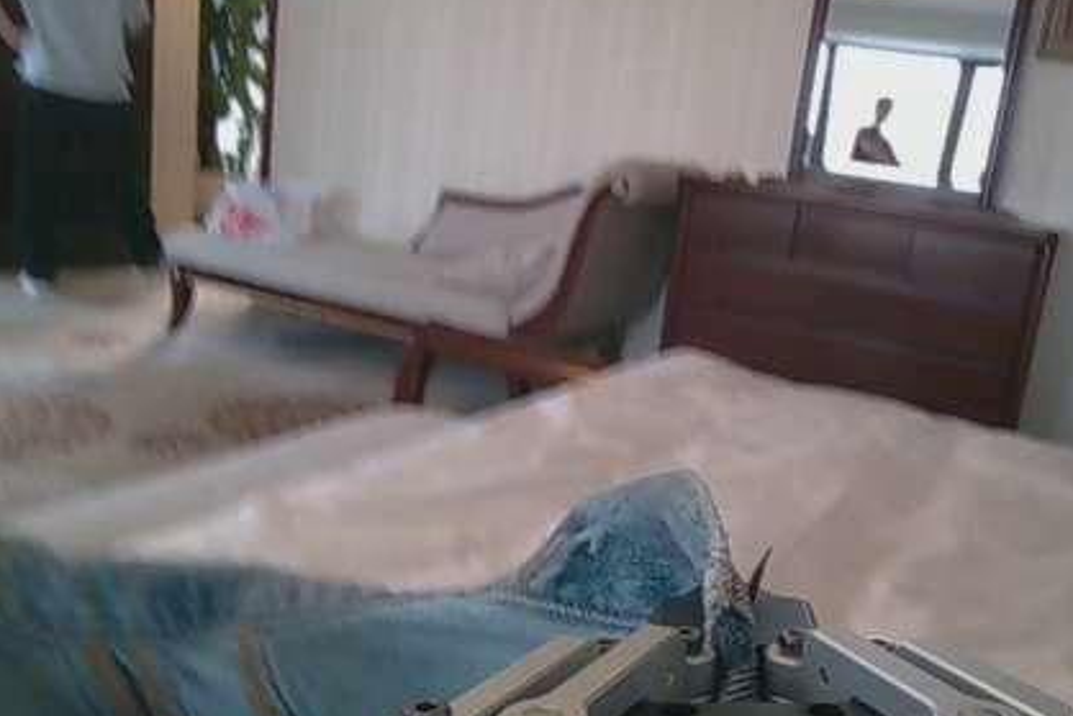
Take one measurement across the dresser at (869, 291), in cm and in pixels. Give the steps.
Real span ≈ 112.3 cm
Endpoints: (676, 248), (1036, 329)
Apparent span = sqrt((1036 - 676)^2 + (329 - 248)^2) = 369 px
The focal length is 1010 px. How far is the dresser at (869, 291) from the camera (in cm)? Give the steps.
Distance = focal length * real span / apparent span = 1010 * 112.3 / 369 = 307.4 cm
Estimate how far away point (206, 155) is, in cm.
485.4
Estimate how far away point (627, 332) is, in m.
3.525
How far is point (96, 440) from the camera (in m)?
2.633
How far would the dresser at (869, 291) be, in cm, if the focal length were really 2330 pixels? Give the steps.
Distance = focal length * real span / apparent span = 2330 * 112.3 / 369 = 709.1 cm
